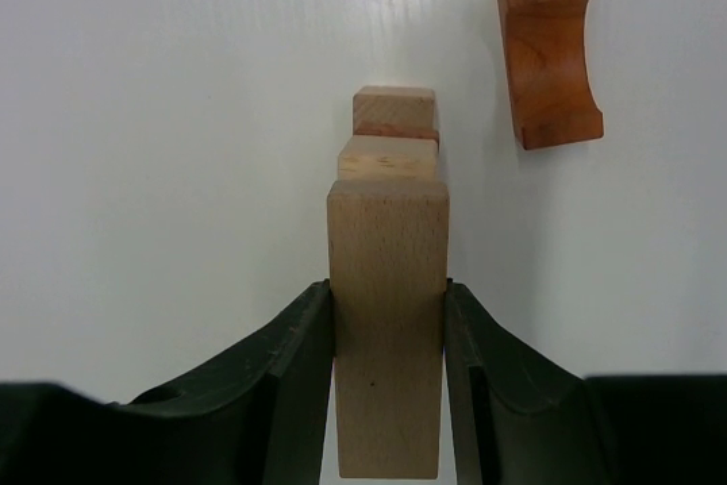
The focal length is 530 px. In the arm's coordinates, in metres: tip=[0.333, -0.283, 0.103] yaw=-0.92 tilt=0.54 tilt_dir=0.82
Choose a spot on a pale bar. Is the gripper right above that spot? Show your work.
Pale bar: pixel (387, 351)
Where the gripper would land: (389, 295)
Offset right in the picture ≈ 0.001 m
Offset up in the picture ≈ -0.010 m
Picture right, in the arm's axes = (cos(yaw), sin(yaw)) = (cos(-0.92), sin(-0.92)) = (0.606, -0.796)
Picture up, in the arm's axes = (-sin(yaw), cos(yaw)) = (0.796, 0.606)
Move = offset right × picture right + offset up × picture up = 0.001 × (0.606, -0.796) + (-0.010) × (0.796, 0.606) = (-0.007, -0.007) m
Target = tip + move = (0.333, -0.283) + (-0.007, -0.007) = (0.326, -0.290) m
Length of the move = √((-0.007)² + (-0.007)²) = 0.010 m
Lined up (within 0.02 m)? 0.010 < 0.02, so yes
